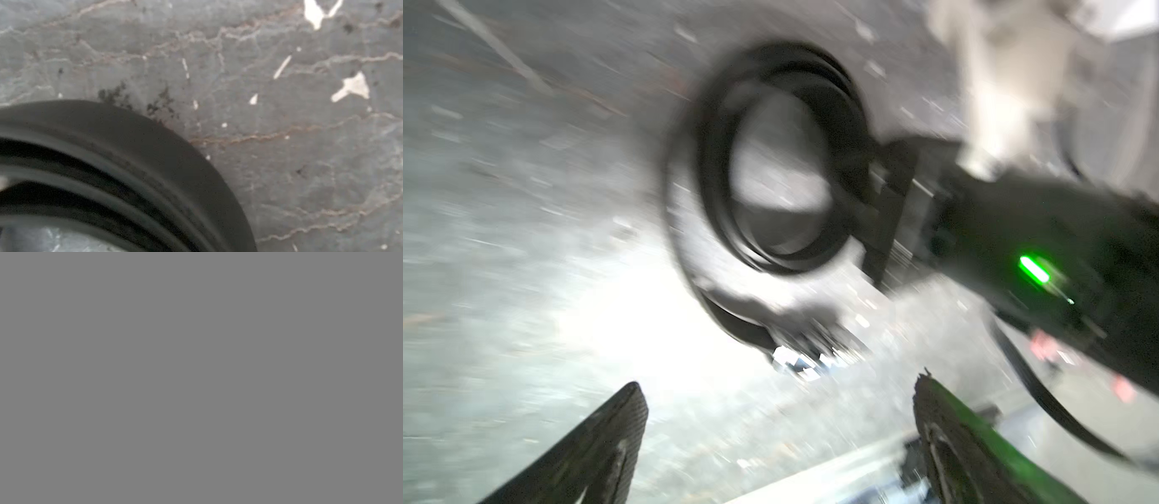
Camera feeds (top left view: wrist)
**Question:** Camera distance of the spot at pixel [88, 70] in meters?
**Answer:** ~0.096 m

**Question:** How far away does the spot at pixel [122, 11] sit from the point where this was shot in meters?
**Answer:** ~0.089 m

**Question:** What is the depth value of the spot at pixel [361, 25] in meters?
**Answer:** ~0.066 m

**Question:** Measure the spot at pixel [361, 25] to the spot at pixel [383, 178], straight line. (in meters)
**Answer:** ~0.045 m

